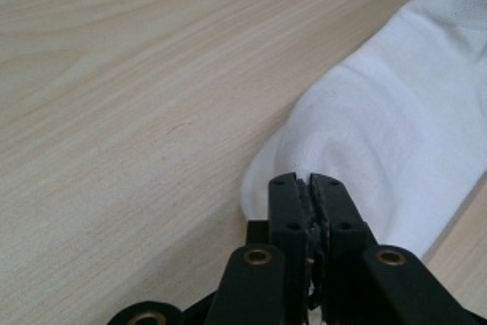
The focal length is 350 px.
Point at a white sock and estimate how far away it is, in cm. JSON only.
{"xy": [403, 121], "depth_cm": 15.2}
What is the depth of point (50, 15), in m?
0.162
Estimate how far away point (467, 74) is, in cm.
17.0
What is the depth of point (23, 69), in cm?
14.6
